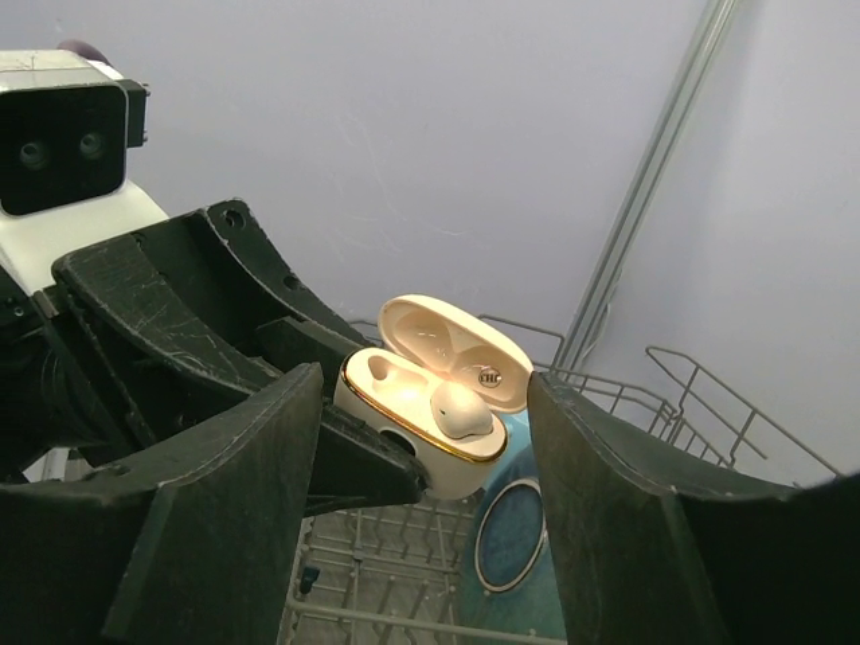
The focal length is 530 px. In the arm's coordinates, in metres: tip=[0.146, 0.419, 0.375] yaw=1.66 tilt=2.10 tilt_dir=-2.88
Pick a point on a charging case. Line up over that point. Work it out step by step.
Charging case: pixel (437, 343)
Going straight down, the gripper lands at: (416, 401)
Offset right in the image ≈ 0.002 m
Offset up in the image ≈ 0.015 m
Image right, in the arm's axes = (cos(yaw), sin(yaw)) = (cos(1.66), sin(1.66)) = (-0.089, 0.996)
Image up, in the arm's axes = (-sin(yaw), cos(yaw)) = (-0.996, -0.089)
Move = offset right × image right + offset up × image up = 0.002 × (-0.089, 0.996) + 0.015 × (-0.996, -0.089) = (-0.015, 0.001) m
Target = tip + move = (0.146, 0.419) + (-0.015, 0.001) = (0.131, 0.420) m
Distance to move = √((-0.015)² + 0.001²) = 0.015 m
Lined up already (within 0.02 m)? 0.015 < 0.02, so yes
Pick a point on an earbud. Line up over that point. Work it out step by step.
Earbud: pixel (461, 413)
Going straight down, the gripper lands at: (416, 401)
Offset right in the image ≈ 0.012 m
Offset up in the image ≈ -0.005 m
Image right, in the arm's axes = (cos(yaw), sin(yaw)) = (cos(1.66), sin(1.66)) = (-0.089, 0.996)
Image up, in the arm's axes = (-sin(yaw), cos(yaw)) = (-0.996, -0.089)
Move = offset right × image right + offset up × image up = 0.012 × (-0.089, 0.996) + (-0.005) × (-0.996, -0.089) = (0.004, 0.012) m
Target = tip + move = (0.146, 0.419) + (0.004, 0.012) = (0.150, 0.431) m
Distance to move = √(0.004² + 0.012²) = 0.013 m
Lined up already (within 0.02 m)? 0.013 < 0.02, so yes
